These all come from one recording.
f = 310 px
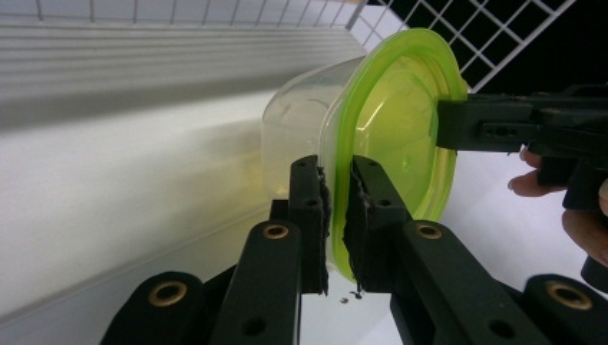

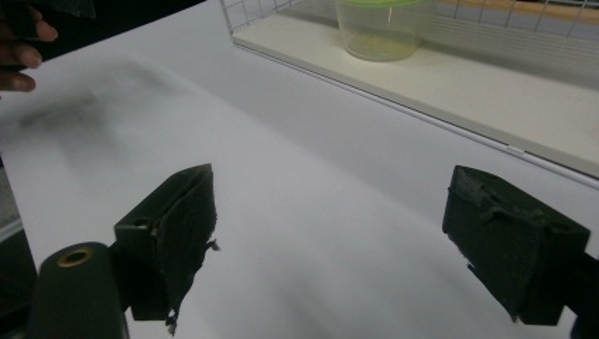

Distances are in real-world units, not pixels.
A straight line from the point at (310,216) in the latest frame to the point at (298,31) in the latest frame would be 0.259 m long.
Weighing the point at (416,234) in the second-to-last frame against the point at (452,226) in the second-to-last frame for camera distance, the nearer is the point at (416,234) in the second-to-last frame.
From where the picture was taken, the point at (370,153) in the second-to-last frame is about 0.140 m away.
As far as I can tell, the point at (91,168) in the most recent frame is 0.259 m from the camera.
